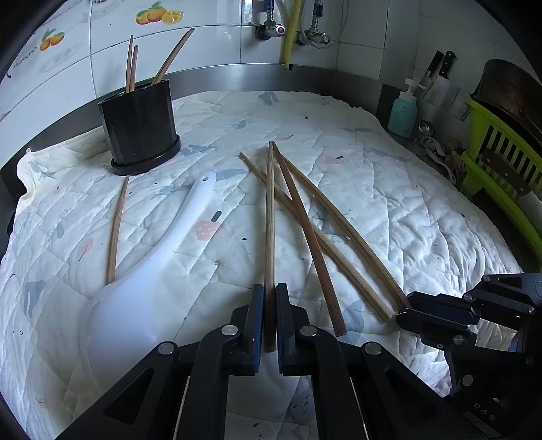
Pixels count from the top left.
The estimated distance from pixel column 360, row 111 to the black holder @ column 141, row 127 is 44.6 cm.
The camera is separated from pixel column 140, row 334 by 9.9 cm.
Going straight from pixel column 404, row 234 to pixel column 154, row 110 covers 30.3 cm.
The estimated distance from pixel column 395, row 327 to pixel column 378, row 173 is 19.5 cm.
